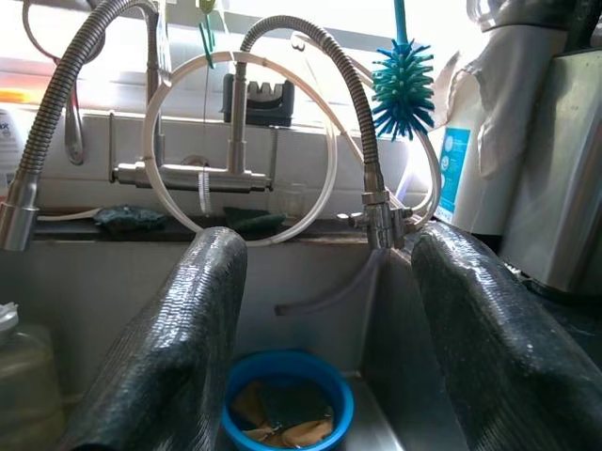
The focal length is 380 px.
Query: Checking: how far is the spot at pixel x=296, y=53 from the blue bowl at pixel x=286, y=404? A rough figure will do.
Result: 17 in
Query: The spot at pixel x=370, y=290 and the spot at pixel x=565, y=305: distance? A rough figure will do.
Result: 9 in
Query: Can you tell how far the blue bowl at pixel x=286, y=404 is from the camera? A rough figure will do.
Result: 19 in
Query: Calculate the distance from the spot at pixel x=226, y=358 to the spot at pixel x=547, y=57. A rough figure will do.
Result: 18 in
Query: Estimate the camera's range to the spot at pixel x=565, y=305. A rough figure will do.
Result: 14 in
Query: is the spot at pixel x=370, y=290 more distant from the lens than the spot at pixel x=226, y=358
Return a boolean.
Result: True
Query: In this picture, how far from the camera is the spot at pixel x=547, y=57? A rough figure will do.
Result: 15 in
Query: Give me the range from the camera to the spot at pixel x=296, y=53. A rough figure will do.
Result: 18 in
